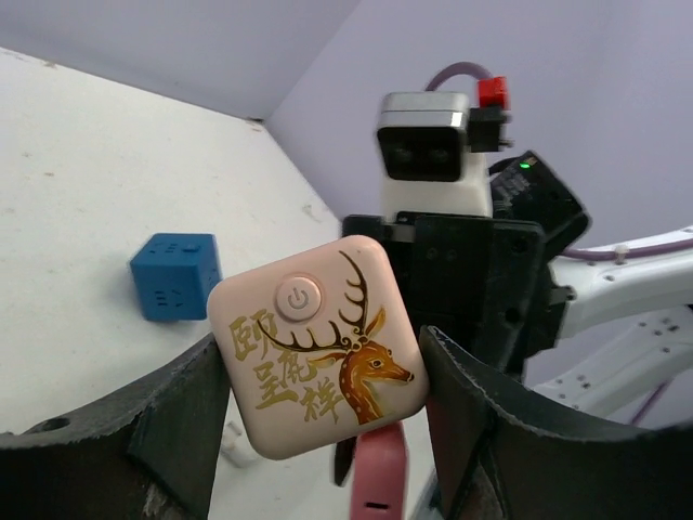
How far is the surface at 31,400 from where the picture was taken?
about 27.5 cm

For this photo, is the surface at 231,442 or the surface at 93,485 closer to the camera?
the surface at 93,485

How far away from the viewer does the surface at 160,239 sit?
about 38.6 cm

